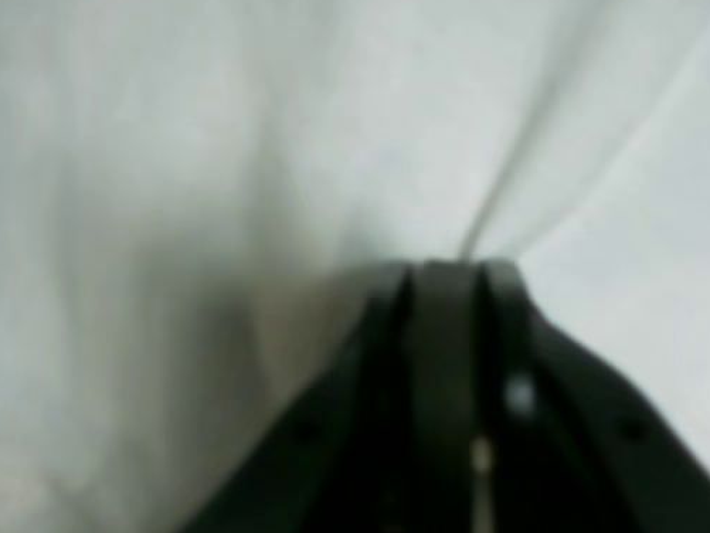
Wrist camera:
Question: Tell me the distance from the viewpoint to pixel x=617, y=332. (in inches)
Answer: ~5.9 in

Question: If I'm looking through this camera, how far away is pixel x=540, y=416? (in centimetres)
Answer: ~8.8 cm

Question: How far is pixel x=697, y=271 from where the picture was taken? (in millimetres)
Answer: ~147 mm

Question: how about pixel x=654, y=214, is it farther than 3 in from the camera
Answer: yes

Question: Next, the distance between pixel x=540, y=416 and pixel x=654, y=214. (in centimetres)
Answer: ~7.8 cm

